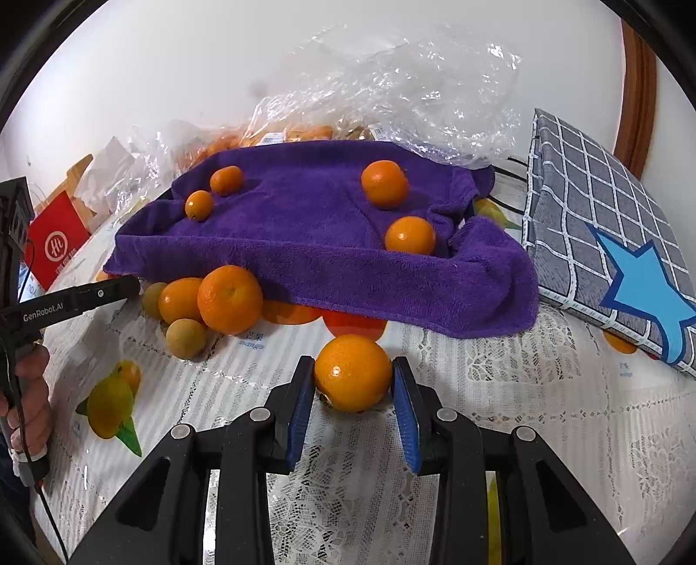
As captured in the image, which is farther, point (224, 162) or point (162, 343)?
point (224, 162)

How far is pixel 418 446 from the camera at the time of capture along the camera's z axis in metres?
0.068

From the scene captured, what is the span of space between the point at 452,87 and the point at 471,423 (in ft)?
1.074

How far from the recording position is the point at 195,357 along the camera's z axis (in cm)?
14.2

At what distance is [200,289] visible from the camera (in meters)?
0.138

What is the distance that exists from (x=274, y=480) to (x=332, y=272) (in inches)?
4.34

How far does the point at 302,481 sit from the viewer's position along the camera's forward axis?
9.6cm

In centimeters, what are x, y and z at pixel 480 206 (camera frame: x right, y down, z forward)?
(12.6, -9.0, 23.5)

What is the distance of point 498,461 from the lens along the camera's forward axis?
6.1 centimetres

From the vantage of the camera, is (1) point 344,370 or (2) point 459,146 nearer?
(1) point 344,370

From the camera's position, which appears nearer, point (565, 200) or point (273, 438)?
point (273, 438)

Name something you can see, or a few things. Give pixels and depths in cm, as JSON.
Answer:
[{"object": "orange", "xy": [353, 372], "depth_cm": 10.3}]

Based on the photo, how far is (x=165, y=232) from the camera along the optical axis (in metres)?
0.238

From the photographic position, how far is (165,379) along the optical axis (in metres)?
0.131

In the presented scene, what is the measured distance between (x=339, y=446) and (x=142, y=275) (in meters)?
0.227

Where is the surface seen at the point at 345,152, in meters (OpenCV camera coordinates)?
(-0.009, -0.167, 0.281)

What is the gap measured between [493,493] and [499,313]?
0.094 m

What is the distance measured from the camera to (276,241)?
14.7cm
